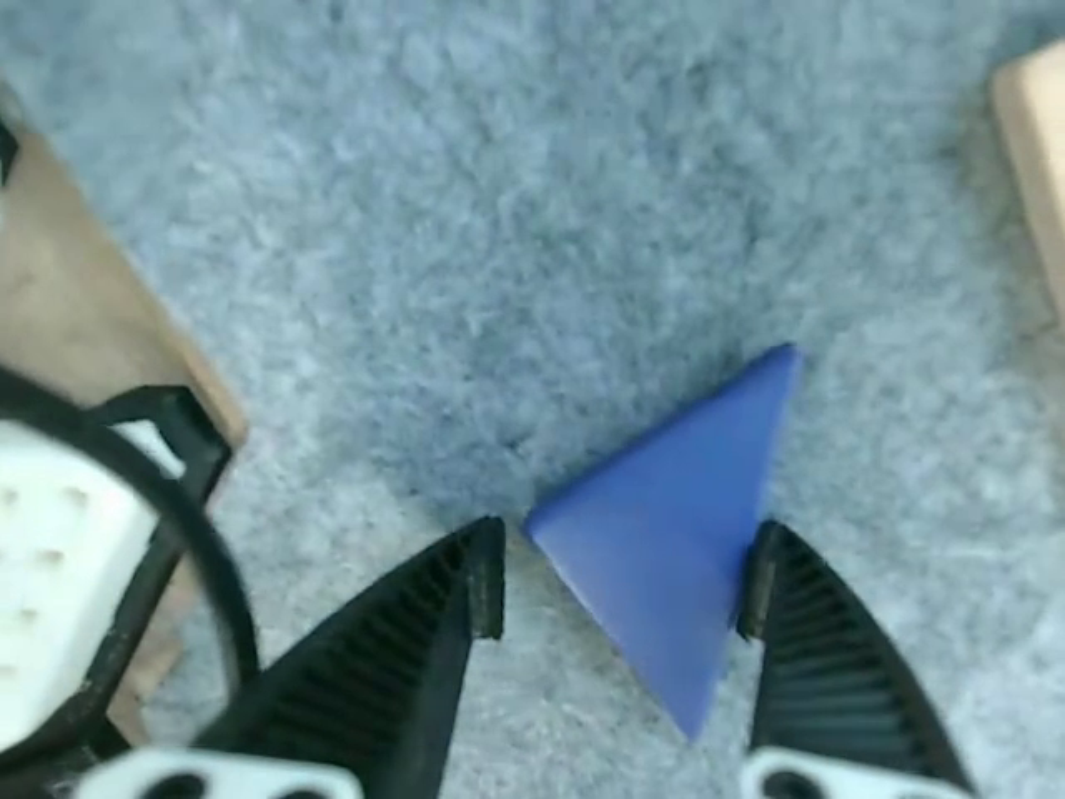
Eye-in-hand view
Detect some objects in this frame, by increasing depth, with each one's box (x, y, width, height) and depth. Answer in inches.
1. white plastic device: [0, 421, 185, 330]; 4.2 in
2. wooden block: [0, 78, 248, 664]; 4.7 in

